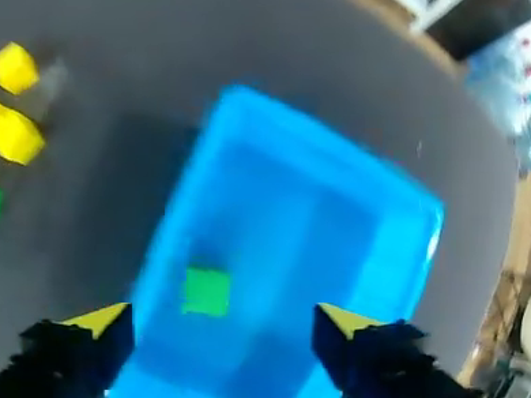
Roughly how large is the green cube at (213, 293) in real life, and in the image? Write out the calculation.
Actual size ≈ 3.0 cm
Edge pixels: (185, 290), (229, 295)
Size in the image = √((229 − 185)² + (295 − 290)²) = 44 px
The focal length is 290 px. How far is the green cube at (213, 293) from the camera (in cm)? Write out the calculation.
Depth = focal length × actual size / size in the image = 290 × 3.0 / 44 = 19.8 cm
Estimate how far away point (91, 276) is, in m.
0.210
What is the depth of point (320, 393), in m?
0.197
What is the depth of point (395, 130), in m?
0.237
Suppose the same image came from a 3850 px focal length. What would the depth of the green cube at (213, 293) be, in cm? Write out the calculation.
Depth = focal length × actual size / size in the image = 3850 × 3.0 / 44 = 262.5 cm
